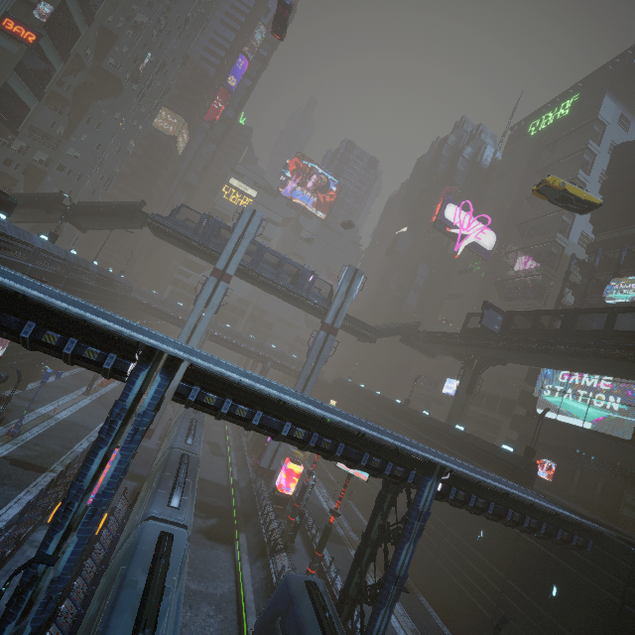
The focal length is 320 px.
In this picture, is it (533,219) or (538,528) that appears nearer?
(538,528)

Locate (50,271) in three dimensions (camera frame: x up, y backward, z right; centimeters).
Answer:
(393, -2702, -2275)

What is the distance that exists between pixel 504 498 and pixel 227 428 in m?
41.5

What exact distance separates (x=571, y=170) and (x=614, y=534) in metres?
58.4

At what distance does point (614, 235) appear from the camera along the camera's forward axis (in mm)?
38781

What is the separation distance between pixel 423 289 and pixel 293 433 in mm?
71254

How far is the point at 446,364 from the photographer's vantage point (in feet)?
192

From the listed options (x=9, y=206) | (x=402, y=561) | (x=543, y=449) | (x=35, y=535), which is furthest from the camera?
(x=543, y=449)

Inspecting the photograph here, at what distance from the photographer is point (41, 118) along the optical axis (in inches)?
1983

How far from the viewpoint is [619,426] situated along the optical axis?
1136 inches

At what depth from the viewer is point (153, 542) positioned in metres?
13.7

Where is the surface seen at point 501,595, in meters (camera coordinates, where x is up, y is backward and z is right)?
(-19.22, -21.92, 12.71)

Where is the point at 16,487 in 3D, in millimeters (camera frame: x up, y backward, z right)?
(-10149, -18938, -17961)

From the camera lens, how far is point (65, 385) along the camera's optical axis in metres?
37.0

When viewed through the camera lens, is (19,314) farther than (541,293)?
No

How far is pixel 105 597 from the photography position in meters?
13.2

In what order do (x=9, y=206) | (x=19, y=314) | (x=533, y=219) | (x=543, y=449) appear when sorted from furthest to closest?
(x=533, y=219), (x=543, y=449), (x=9, y=206), (x=19, y=314)

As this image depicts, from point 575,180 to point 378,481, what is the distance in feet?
188

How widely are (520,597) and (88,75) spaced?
82.1 metres

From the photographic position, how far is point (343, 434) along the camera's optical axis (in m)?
13.9

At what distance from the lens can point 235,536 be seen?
25172mm

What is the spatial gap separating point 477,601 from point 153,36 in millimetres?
83519

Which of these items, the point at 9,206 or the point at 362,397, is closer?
the point at 9,206
